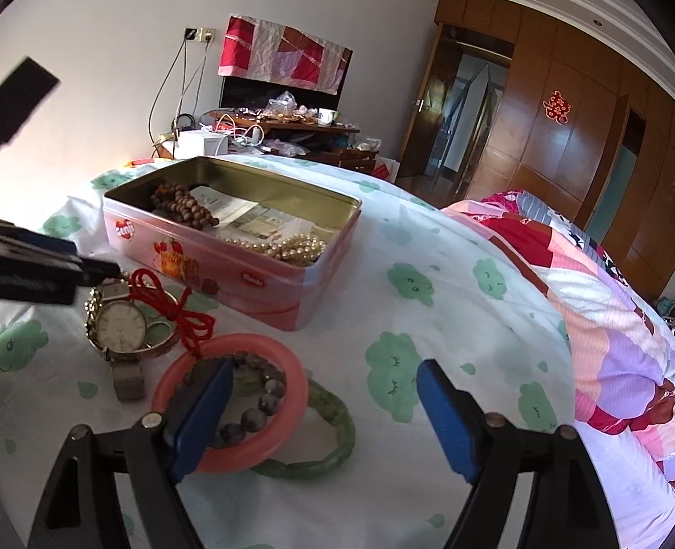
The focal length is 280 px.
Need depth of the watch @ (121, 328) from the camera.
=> 116 millimetres
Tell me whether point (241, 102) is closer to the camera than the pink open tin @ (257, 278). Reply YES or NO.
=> NO
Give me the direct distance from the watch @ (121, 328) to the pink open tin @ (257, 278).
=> 85 millimetres
